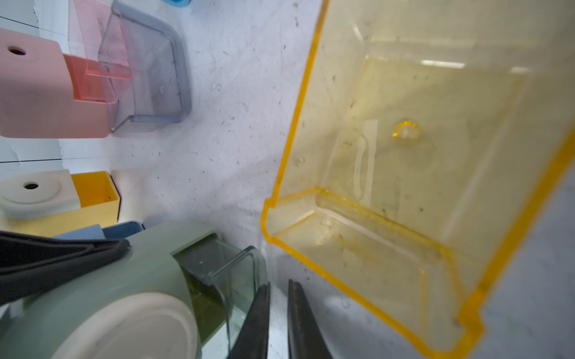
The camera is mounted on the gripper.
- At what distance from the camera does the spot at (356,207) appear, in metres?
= 0.07
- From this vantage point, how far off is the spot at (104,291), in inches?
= 3
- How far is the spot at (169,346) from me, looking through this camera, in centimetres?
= 8
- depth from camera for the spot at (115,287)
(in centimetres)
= 7
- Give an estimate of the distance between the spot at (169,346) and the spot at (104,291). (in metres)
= 0.03
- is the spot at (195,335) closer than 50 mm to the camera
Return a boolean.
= false
